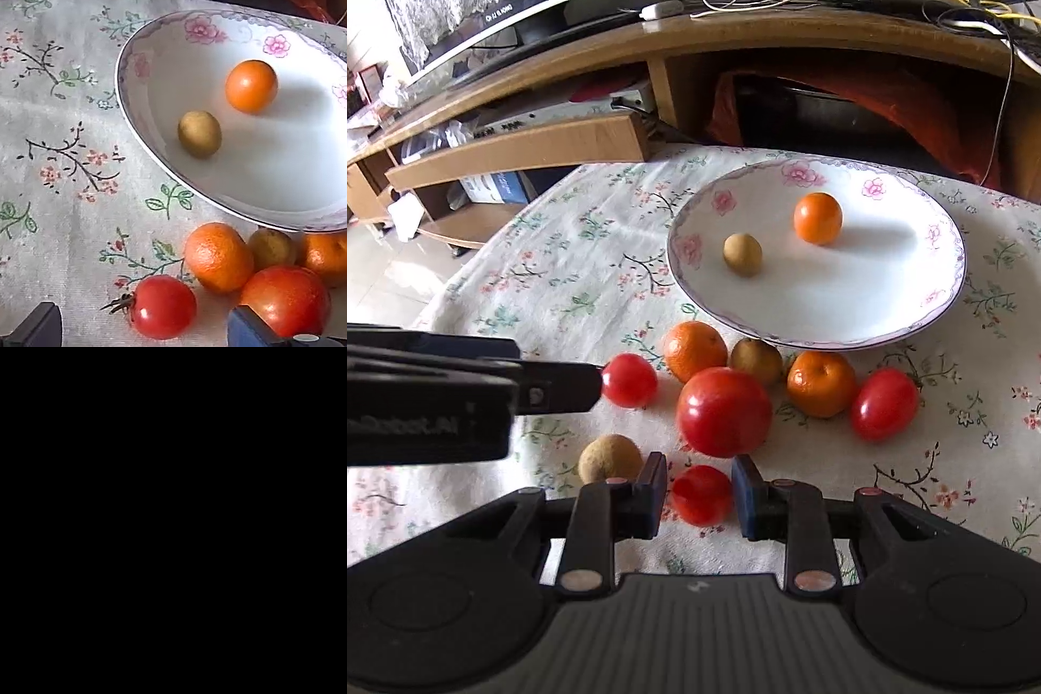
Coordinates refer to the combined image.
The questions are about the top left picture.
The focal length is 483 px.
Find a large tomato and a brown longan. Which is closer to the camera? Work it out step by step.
Large tomato: at (286, 300), depth ≈ 19.8 cm
Brown longan: at (199, 134), depth ≈ 26.3 cm
Depths: 19.8 < 26.3
Closer: large tomato
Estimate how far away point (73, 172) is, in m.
0.258
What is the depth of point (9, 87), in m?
0.283
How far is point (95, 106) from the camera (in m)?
0.290
